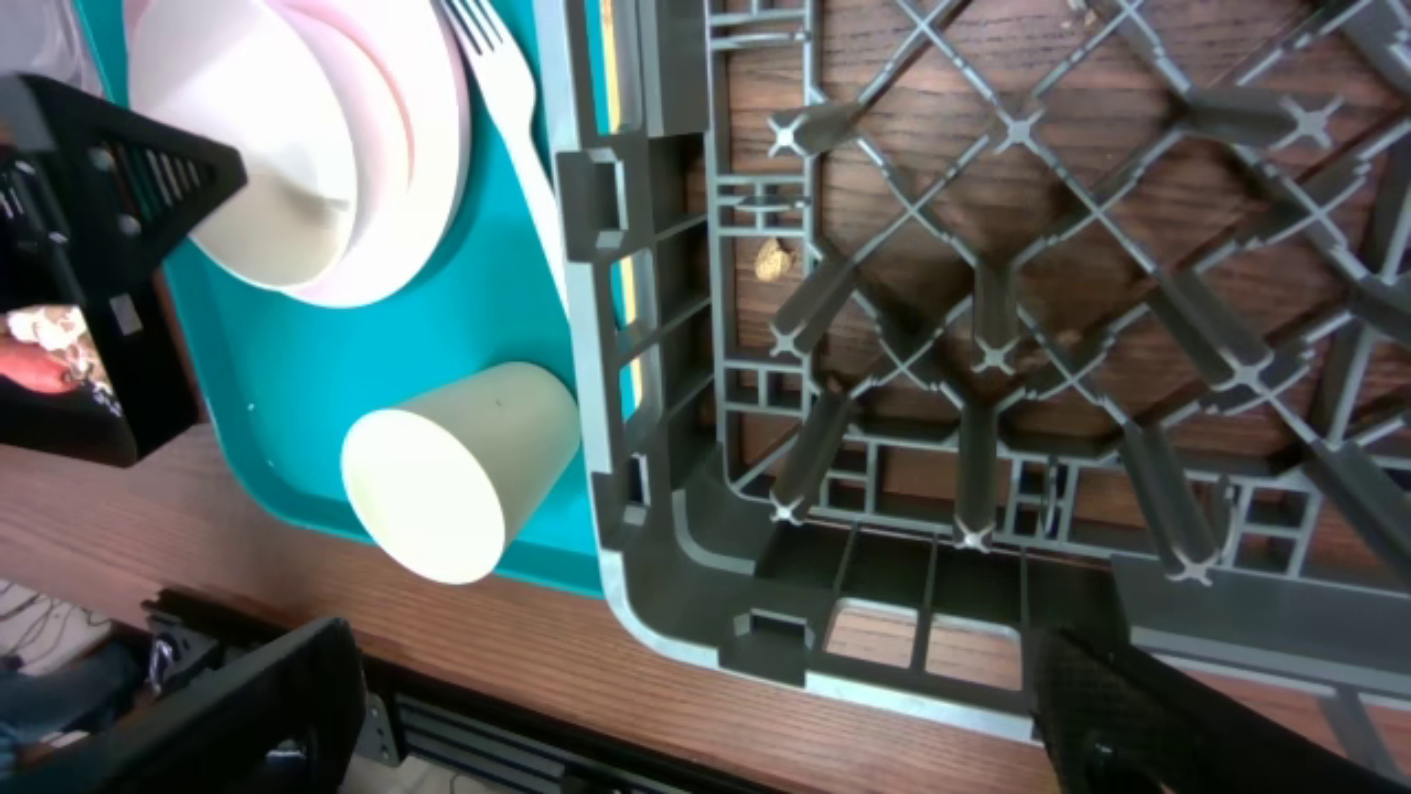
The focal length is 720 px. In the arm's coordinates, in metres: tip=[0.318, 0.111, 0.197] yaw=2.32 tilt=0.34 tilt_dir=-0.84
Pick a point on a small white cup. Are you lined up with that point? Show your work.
Small white cup: at (457, 455)
Spot straight below the gripper: (880, 286)
Error right in the image ≈ -0.138 m
Error up in the image ≈ -0.057 m
Image right, in the arm's axes = (cos(yaw), sin(yaw)) = (cos(2.32), sin(2.32)) = (-0.681, 0.732)
Image up, in the arm's axes = (-sin(yaw), cos(yaw)) = (-0.732, -0.681)
Move = error right × image right + error up × image up = -0.138 × (-0.681, 0.732) + (-0.057) × (-0.732, -0.681) = (0.136, -0.062) m
Target = tip + move = (0.318, 0.111) + (0.136, -0.062) = (0.454, 0.049) m
Distance to move = √(0.136² + (-0.062)²) = 0.149 m
Lined up (within 0.02 m)? 0.149 ≥ 0.02, so no
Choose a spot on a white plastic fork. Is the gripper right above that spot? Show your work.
White plastic fork: at (488, 43)
Spot straight below the gripper: (880, 286)
Error right in the image ≈ -0.159 m
Error up in the image ≈ 0.083 m
Image right, in the arm's axes = (cos(yaw), sin(yaw)) = (cos(2.32), sin(2.32)) = (-0.681, 0.732)
Image up, in the arm's axes = (-sin(yaw), cos(yaw)) = (-0.732, -0.681)
Move = error right × image right + error up × image up = -0.159 × (-0.681, 0.732) + 0.083 × (-0.732, -0.681) = (0.048, -0.173) m
Target = tip + move = (0.318, 0.111) + (0.048, -0.173) = (0.366, -0.062) m
Distance to move = √(0.048² + (-0.173)²) = 0.180 m
Lined up (within 0.02 m)? 0.180 ≥ 0.02, so no
